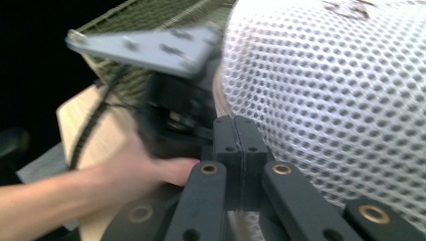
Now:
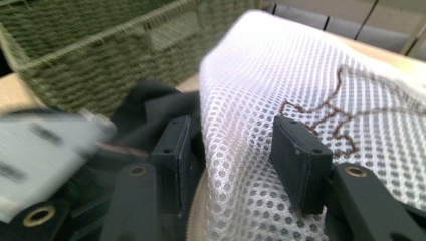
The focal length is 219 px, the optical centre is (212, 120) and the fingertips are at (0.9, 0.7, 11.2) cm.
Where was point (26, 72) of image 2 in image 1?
[101, 69]
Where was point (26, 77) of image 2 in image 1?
[102, 73]
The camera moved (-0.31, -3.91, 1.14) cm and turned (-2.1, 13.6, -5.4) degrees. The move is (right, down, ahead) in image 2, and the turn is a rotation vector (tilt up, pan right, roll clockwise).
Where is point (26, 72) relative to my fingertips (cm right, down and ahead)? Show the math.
Same point in image 1: (101, 69)
Lens distortion: small
With the camera's turn undone = (101, 69) rotated by (2.1, -13.6, 5.4) degrees = (31, 36)
Disparity in y = 36 - 72 = -36 px
Pixels from centre = 36 - 120 = -84 px
Depth = (focal length · move down - pixels from centre · move ahead) / disparity = (219 · (-3.91) - (-84) · 1.14) / (-36) = (-856.29 - (-95.76)) / (-36) = -760.53 / (-36) = 21.1 cm
Right of the camera ≈ -18.1 cm
Down from the camera ≈ -4.6 cm
Offset = (right, down, depth) - fingertips = (-18.1, -4.6, 21.1) - (0.9, 0.7, 11.2) = (-19.0, -5.3, 9.9) cm
If I closed now, would that point be between the fingertips? no
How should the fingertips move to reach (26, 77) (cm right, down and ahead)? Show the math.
Same point in image 1: (102, 73)
Lens distortion: small
With the camera's turn undone = (102, 73) rotated by (2.1, -13.6, 5.4) degrees = (32, 41)
Disparity in y = 41 - 77 = -36 px
Pixels from centre = 41 - 120 = -79 px
Depth = (focal length · move down - pixels from centre · move ahead) / disparity = (219 · (-3.91) - (-79) · 1.14) / (-36) = (-856.29 - (-90.06)) / (-36) = -766.23 / (-36) = 21.3 cm
Right of the camera ≈ -18.3 cm
Down from the camera ≈ -4.2 cm
Offset = (right, down, depth) - fingertips = (-18.3, -4.2, 21.3) - (0.9, 0.7, 11.2) = (-19.2, -4.9, 10.1) cm
If I closed now, would that point be between the fingertips? no
